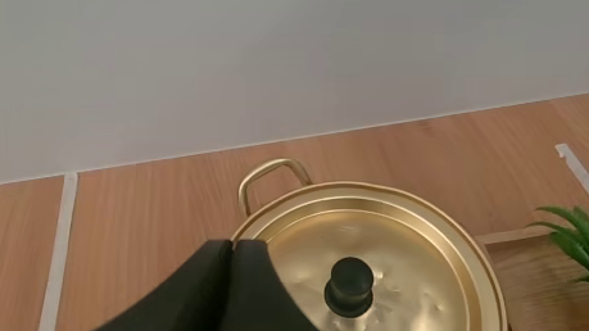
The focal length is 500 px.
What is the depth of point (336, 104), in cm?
46.2
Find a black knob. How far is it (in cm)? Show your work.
Position in the image: (352, 286)
Endpoints: (347, 317), (350, 257)
Size in the image = sqrt((350 - 347)**2 + (317 - 257)**2) = 60 px
Real size ~ 3.5 cm
Depth = focal length * real size / size in the image = 500 * 3.5 / 60 = 29.2 cm
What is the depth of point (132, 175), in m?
0.466
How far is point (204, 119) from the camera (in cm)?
45.0
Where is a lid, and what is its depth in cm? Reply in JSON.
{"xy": [416, 254], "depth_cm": 31.2}
